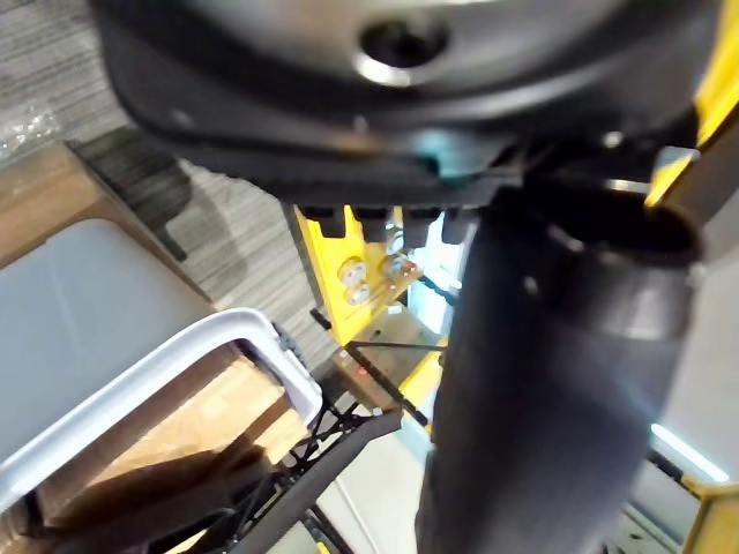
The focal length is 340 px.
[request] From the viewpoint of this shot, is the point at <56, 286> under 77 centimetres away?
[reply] Yes
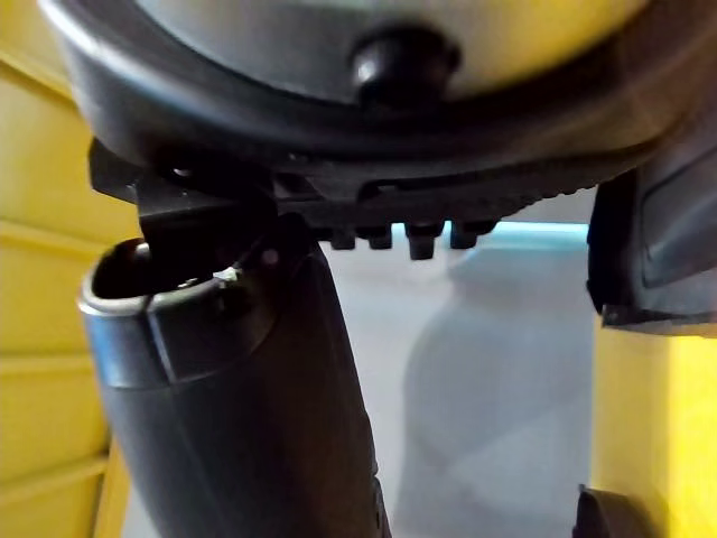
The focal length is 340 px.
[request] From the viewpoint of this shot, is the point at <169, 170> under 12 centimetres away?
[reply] Yes
